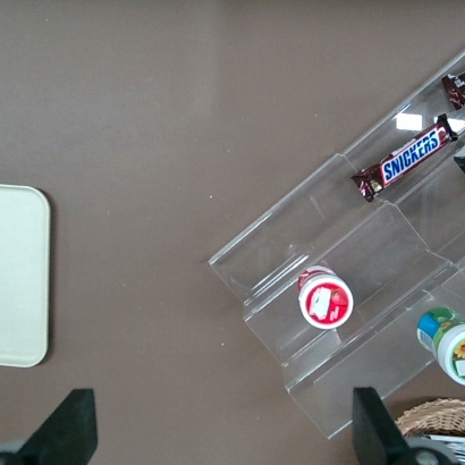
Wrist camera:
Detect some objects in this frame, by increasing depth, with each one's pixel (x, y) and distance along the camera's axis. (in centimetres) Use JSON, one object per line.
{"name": "white jar with red lid", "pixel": [326, 301], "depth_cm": 40.8}
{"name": "chocolate bar", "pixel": [427, 143], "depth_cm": 51.0}

